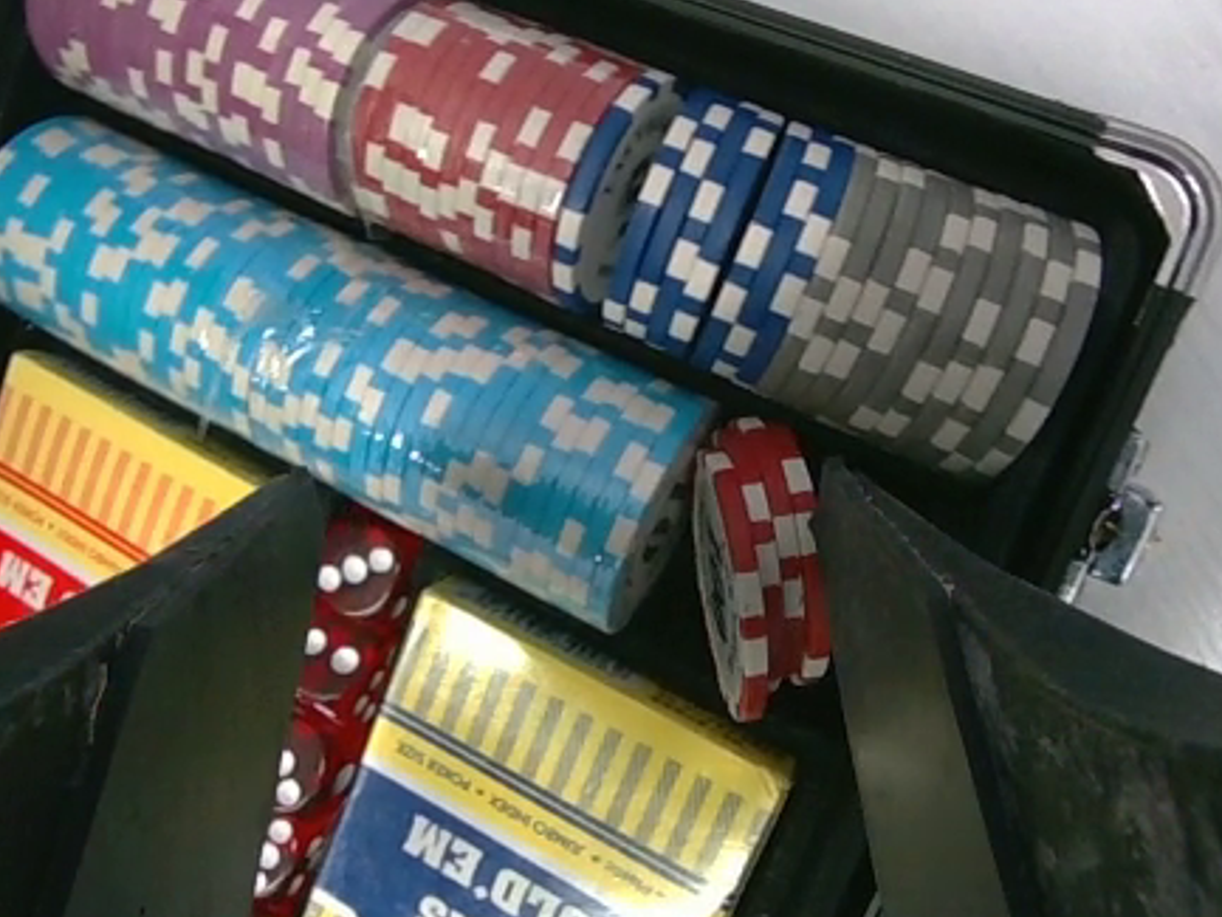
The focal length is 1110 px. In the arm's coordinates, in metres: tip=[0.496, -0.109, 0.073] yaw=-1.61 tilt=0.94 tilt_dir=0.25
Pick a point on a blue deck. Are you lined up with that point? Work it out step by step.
Blue deck: pixel (534, 861)
Spot straight below the gripper: (594, 494)
Error right in the image ≈ -0.018 m
Error up in the image ≈ -0.062 m
Image right, in the arm's axes = (cos(yaw), sin(yaw)) = (cos(-1.61), sin(-1.61)) = (-0.039, -0.999)
Image up, in the arm's axes = (-sin(yaw), cos(yaw)) = (0.999, -0.039)
Move = error right · image right + error up · image up = -0.018 · (-0.039, -0.999) + (-0.062) · (0.999, -0.039) = (-0.061, 0.020) m
Goal = tip + move = (0.496, -0.109) + (-0.061, 0.020) = (0.435, -0.089) m
Distance to move = √((-0.061)² + 0.020²) = 0.064 m
Lined up (within 0.02 m)? 0.064 ≥ 0.02, so no
